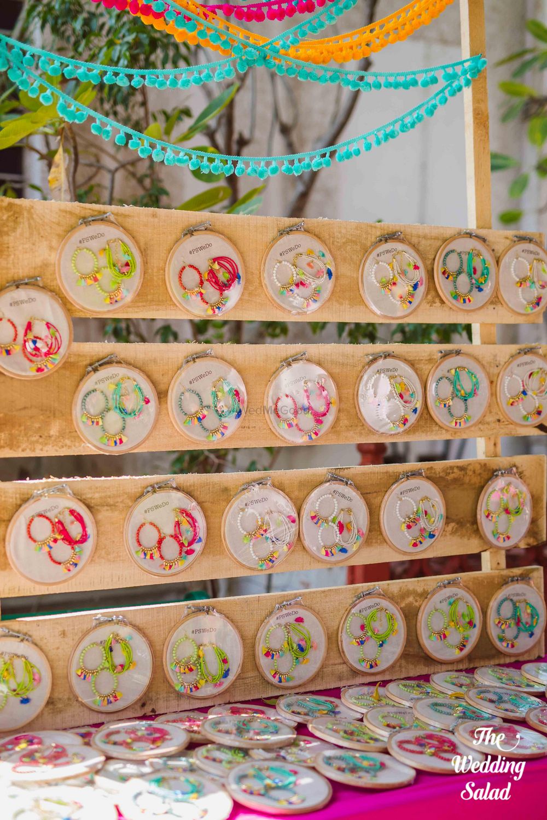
Prompt: Determine whether the embroidery hoop located at (273, 806) is positioned at a distance of less than 0.7 m from the camera. Yes or no?
Response: no

Prompt: Kindly provide the distance between the green leaf located at (210, 112) and the beaded bracelet located at (41, 345). Use m.
Response: 1.1 m

Prompt: How much farther from the viewer is the green leaf located at (210, 112) than the point at (323, 417)? Use m.
Response: 0.7 m

Prompt: How far off is the beaded bracelet located at (41, 345) from whoever took this picture? Use m.
Response: 1.7 m

Prompt: Would the point at (299, 436) be more than 0.9 m from the camera in this shot? Yes or no?
Response: yes

Prompt: Can you tell how far the point at (215, 403) is from the camera? Use m.
Response: 1.8 m

Prompt: Estimate the camera's range to the point at (11, 659). Use m.
Response: 1.7 m

